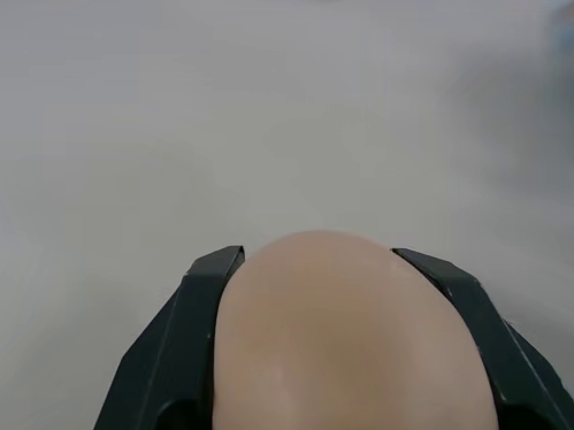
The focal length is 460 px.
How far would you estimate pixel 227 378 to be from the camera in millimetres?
60

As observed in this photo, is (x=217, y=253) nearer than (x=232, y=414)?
No

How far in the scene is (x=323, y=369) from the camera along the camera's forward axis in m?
0.059

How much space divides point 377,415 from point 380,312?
0.014 metres

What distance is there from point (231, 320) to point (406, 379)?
0.99 inches

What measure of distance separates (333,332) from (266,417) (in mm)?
14

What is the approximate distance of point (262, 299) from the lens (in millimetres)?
66

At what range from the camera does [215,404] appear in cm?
5.9

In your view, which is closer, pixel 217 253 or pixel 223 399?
pixel 223 399

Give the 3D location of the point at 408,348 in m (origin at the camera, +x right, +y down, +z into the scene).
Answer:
(0.016, 0.018, 0.060)

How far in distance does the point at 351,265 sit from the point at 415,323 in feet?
0.043

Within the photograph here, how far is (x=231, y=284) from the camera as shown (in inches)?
2.77

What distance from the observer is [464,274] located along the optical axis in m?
0.077

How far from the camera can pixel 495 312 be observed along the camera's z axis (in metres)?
0.069

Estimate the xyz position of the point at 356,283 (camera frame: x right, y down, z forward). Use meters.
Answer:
(0.010, 0.010, 0.067)

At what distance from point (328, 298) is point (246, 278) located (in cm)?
1.3

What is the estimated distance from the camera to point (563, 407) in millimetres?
56

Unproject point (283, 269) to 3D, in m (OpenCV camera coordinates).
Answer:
(-0.001, 0.009, 0.070)

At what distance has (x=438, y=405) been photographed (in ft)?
0.185

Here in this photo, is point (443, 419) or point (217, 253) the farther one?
point (217, 253)
